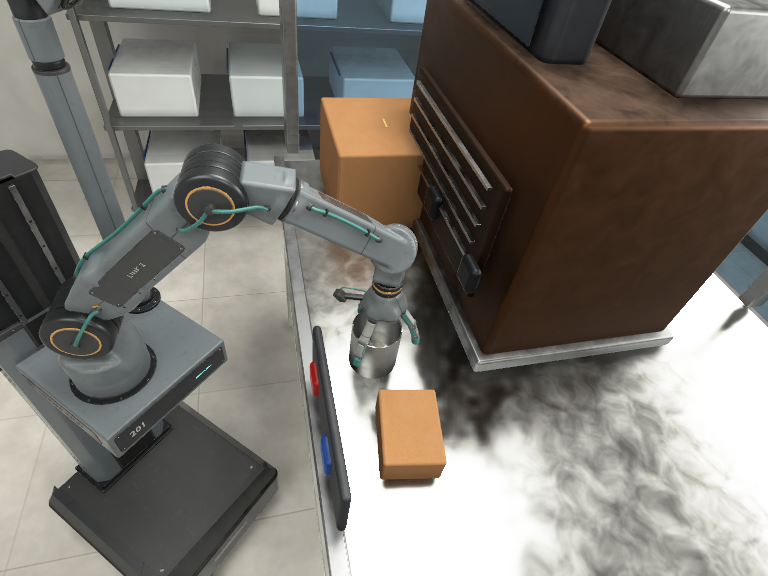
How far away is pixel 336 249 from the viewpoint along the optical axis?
133.2 cm

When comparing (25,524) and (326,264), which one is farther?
(25,524)

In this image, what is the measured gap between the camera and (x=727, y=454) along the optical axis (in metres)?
1.01

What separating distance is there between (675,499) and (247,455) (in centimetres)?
120.8

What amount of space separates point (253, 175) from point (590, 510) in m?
0.86

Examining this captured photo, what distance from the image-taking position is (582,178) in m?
0.74

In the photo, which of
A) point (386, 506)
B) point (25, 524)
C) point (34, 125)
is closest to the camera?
point (386, 506)

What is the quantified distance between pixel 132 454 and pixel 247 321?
87.6 centimetres

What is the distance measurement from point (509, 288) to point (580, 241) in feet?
0.52

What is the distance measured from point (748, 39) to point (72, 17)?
6.898 ft

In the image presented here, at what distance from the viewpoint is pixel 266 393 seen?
1.98 m

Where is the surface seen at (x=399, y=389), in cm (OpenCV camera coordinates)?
(3.5, 22.7, 103.0)

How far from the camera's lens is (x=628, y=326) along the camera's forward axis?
1131 millimetres

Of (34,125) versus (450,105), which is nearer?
(450,105)

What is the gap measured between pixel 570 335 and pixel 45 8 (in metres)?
1.13

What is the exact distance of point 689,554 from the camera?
2.800 feet

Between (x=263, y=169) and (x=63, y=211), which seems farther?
(x=63, y=211)

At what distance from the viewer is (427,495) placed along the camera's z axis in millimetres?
874

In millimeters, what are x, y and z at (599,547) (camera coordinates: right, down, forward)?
(394, 475, 844)

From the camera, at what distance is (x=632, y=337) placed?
3.828 feet

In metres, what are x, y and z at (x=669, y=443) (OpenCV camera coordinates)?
(0.626, 0.341, 1.012)

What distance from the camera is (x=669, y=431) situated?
1.03 meters

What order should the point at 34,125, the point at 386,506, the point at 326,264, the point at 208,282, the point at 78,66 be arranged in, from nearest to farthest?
the point at 386,506, the point at 326,264, the point at 208,282, the point at 78,66, the point at 34,125
